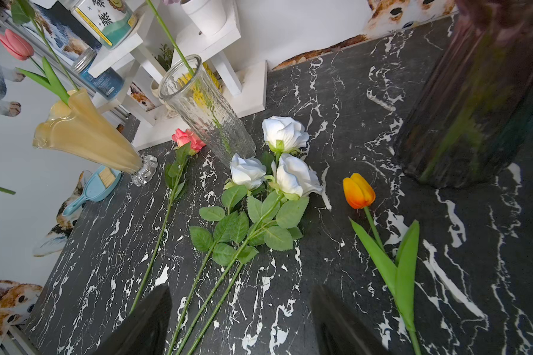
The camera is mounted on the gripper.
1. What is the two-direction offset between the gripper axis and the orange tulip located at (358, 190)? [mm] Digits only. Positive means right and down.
[153, 40]
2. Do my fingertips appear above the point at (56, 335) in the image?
yes
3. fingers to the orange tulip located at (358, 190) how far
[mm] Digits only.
230
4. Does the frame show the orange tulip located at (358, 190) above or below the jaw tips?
above
